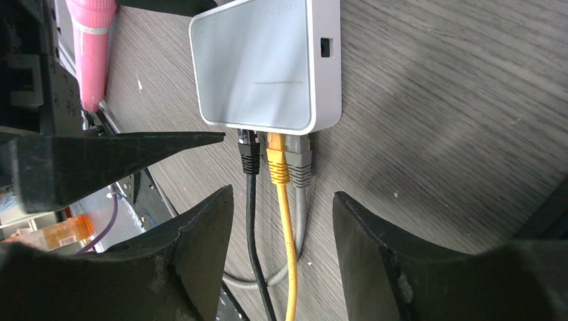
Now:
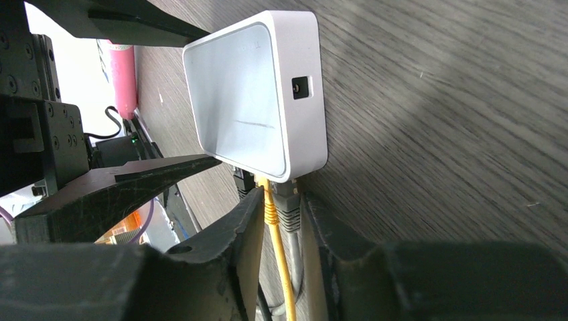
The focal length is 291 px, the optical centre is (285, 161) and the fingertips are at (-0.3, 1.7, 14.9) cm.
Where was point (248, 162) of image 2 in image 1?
[264, 122]
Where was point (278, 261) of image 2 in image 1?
[284, 221]
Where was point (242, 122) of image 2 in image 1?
[263, 83]
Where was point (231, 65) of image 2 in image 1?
[253, 29]
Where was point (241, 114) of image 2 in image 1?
[262, 75]
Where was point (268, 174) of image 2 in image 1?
[288, 128]
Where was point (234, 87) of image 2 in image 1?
[255, 50]
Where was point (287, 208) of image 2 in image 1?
[301, 164]
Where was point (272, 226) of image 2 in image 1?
[281, 186]
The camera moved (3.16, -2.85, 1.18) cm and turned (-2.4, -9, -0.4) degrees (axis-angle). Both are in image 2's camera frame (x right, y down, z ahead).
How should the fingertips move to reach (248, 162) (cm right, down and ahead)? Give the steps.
Match in image 1: (264, 122)
Lens distortion: small
With the camera's turn undone = (264, 122) rotated by (2.4, 9, 0.4) degrees = (310, 109)
Disparity in x = 310 - 248 = 62 px
Pixels from centre = 310 - 285 = 25 px
Depth = (focal length * move right - pixels from centre * move ahead) / disparity = (291 * 3.16 - 25 * 1.18) / 62 = (919.56 - 29.5) / 62 = 890.06 / 62 = 14.4 cm
Right of the camera = (x - centre x) * depth / focal length = (248 - 285) * 14.4 / 291 = -1.8 cm
Down from the camera = (y - centre y) * depth / focal length = (162 - 161) * 14.4 / 291 = 0.0 cm
Offset = (right, down, depth) - fingertips = (-1.8, 0.0, 14.4) - (-0.3, 1.7, 14.9) = (-1.5, -1.7, -0.5) cm
Between the fingers? maybe
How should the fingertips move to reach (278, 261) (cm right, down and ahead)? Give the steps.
Match in image 1: (284, 221)
Lens distortion: small
With the camera's turn undone = (284, 221) rotated by (2.4, 9, 0.4) degrees = (330, 209)
Disparity in x = 330 - 278 = 52 px
Pixels from centre = 330 - 285 = 45 px
Depth = (focal length * move right - pixels from centre * move ahead) / disparity = (291 * 3.16 - 45 * 1.18) / 52 = (919.56 - 53.1) / 52 = 866.46 / 52 = 16.7 cm
Right of the camera = (x - centre x) * depth / focal length = (278 - 285) * 16.7 / 291 = -0.4 cm
Down from the camera = (y - centre y) * depth / focal length = (261 - 161) * 16.7 / 291 = 5.7 cm
Offset = (right, down, depth) - fingertips = (-0.4, 5.7, 16.7) - (-0.3, 1.7, 14.9) = (-0.1, 4.0, 1.8) cm
Between the fingers? no
